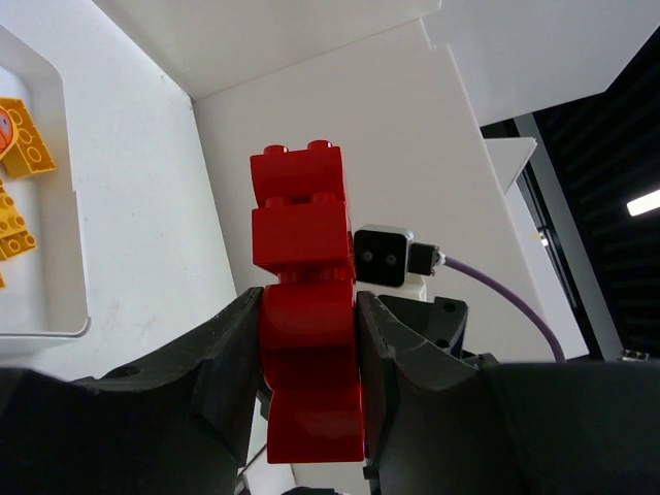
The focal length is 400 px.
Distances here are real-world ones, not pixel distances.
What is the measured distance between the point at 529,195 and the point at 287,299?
13.407ft

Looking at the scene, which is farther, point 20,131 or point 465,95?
point 465,95

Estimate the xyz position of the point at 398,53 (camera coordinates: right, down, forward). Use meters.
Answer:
(0.136, -0.411, 0.823)

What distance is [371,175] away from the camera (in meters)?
0.80

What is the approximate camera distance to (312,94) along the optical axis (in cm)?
84.1

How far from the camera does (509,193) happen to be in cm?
203.9

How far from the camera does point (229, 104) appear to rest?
0.87 m

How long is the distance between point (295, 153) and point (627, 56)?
57.12 inches

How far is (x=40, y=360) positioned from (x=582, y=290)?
4075 millimetres

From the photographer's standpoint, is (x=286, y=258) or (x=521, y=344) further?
(x=521, y=344)

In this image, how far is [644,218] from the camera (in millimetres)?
2861

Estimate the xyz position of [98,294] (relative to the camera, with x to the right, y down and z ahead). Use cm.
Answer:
(-23.7, 4.2, 40.6)

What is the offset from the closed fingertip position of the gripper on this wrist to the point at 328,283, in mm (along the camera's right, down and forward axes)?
(5, -6, -10)

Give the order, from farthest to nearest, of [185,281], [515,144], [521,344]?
[515,144]
[521,344]
[185,281]

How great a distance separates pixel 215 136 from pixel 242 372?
0.84 meters

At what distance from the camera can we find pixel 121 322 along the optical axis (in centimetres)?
42.7

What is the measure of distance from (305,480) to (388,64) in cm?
84.0

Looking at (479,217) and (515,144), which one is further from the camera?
(515,144)

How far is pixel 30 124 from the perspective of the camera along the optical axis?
348mm

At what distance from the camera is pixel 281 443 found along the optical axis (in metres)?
0.13

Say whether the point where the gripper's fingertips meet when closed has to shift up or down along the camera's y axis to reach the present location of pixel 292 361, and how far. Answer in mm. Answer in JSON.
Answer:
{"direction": "down", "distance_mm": 20}

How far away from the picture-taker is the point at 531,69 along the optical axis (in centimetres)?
110.8

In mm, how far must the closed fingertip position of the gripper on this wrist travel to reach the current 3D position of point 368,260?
161

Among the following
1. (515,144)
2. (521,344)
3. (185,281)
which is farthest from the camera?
(515,144)

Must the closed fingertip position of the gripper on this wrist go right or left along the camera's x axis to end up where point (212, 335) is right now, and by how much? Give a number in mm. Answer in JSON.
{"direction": "left", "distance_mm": 23}

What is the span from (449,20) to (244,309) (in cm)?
93.4

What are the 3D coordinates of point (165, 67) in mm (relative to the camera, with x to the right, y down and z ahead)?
(-317, -353, 760)
